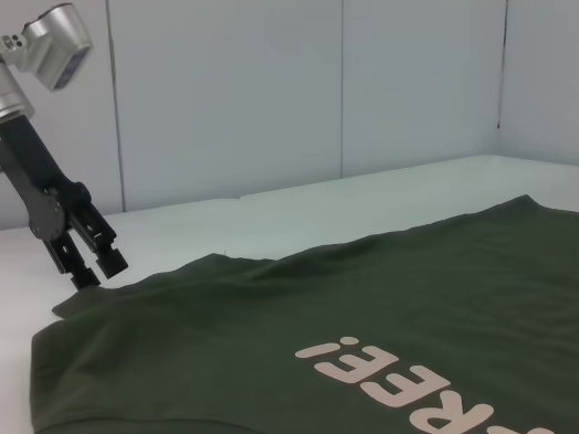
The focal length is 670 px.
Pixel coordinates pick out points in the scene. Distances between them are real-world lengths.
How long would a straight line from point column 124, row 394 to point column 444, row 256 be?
Approx. 37.7 cm

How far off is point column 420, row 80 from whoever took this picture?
Approx. 120.2 cm

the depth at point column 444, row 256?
Approx. 68.1 cm

